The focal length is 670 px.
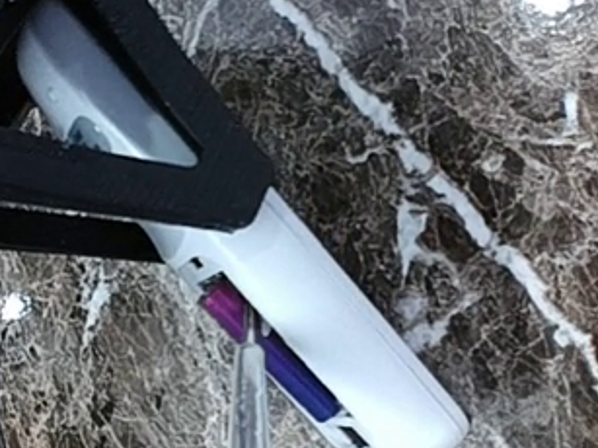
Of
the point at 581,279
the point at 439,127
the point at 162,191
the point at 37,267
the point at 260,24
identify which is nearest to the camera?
the point at 162,191

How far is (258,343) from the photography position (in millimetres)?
146

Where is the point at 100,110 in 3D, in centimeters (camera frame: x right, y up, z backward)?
(-3.9, 2.3, -12.7)

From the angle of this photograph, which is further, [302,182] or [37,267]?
[37,267]

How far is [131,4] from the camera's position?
11.9 centimetres

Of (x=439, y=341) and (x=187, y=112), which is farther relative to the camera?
(x=439, y=341)

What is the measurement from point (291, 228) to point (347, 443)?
0.053 meters

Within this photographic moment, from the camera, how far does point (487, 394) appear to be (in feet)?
0.556

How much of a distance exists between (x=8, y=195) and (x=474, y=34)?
13.0 cm

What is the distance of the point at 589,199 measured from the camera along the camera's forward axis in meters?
0.160

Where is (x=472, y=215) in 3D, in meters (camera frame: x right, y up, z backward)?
(0.047, 0.002, -0.175)

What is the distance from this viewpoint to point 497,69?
0.571 feet

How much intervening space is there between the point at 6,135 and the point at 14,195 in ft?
0.040

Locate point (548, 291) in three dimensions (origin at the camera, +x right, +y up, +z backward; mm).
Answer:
(64, -17, -164)

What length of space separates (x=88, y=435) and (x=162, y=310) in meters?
0.063

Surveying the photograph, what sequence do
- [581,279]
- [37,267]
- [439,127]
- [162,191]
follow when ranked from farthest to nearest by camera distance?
[37,267]
[439,127]
[581,279]
[162,191]

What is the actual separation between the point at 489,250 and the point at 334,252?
0.151ft

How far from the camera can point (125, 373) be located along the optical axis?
0.231 meters

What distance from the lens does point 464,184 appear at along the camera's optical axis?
0.177 m

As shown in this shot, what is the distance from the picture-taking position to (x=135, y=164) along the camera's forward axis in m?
0.117

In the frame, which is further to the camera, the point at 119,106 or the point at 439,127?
the point at 439,127

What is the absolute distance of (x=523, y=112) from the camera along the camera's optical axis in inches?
6.69

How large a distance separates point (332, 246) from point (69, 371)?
122 mm
